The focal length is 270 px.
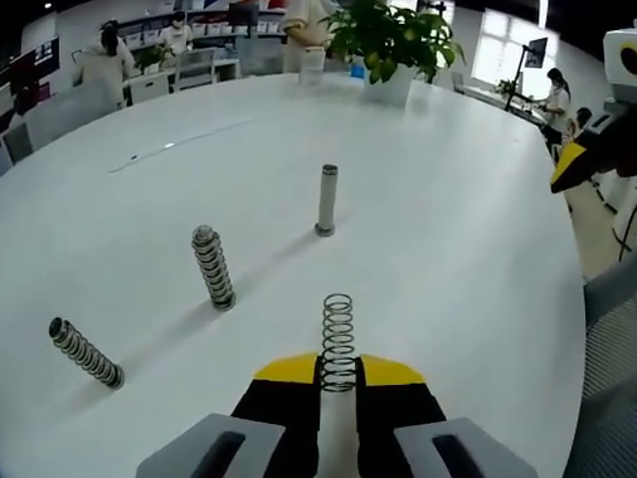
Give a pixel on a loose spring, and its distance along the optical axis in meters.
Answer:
(339,342), 0.147 meters

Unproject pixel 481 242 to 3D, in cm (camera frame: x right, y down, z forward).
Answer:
(15.8, 0.4, 22.5)

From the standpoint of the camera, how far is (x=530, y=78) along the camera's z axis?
1.72 m

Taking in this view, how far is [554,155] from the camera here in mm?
1817

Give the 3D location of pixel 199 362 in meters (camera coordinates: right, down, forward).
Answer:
(-0.070, 0.071, 0.131)

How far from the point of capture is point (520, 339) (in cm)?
14.3

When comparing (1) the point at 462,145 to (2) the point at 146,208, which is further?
(1) the point at 462,145

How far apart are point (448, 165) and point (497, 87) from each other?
402.4cm

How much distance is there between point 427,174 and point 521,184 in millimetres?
204

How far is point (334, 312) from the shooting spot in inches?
6.45

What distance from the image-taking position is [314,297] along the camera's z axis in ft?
0.57

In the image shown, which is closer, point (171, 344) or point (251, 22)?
point (171, 344)

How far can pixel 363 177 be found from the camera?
304 mm

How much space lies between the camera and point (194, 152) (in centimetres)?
34.2

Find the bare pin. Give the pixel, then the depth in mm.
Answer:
[326, 199], 201 mm

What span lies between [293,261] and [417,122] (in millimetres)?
513

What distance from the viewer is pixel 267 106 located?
21.96 inches

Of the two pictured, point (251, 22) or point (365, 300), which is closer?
point (365, 300)

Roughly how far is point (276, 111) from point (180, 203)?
1.195 ft
